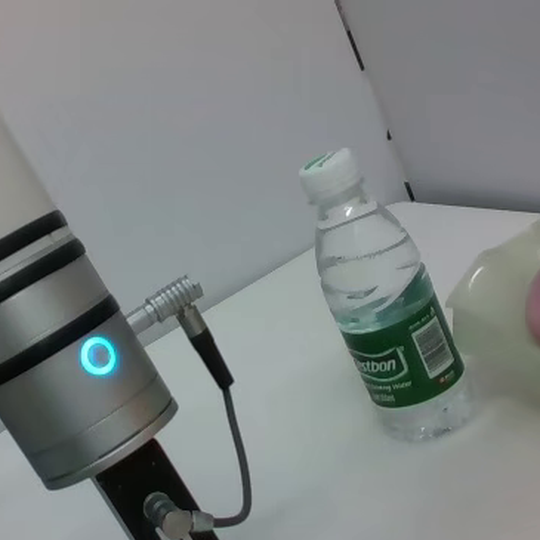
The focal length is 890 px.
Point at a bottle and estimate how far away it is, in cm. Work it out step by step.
Pixel: (382, 302)
Edge pixels: (320, 158), (441, 434)
Apparent size = √((441 - 320)² + (434 - 158)²) = 301 px
Real size ≈ 18.2 cm
Depth = focal length · real size / apparent size = 890 · 18.2 / 301 = 53.8 cm
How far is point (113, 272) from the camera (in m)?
0.92
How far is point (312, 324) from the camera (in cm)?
78.9
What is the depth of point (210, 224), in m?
0.94
